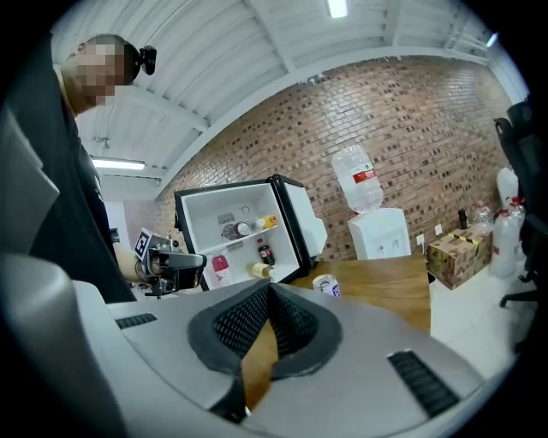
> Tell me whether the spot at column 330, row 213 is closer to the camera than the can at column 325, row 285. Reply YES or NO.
NO.
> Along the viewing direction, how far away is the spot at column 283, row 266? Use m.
0.642 m or so.
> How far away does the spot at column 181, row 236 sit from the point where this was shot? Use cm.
That's 226.0 cm.
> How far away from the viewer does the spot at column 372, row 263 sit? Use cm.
About 43.1 cm.
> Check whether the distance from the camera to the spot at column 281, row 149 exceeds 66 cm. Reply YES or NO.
YES.
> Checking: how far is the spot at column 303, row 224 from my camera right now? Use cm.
61.2 cm, roughly.
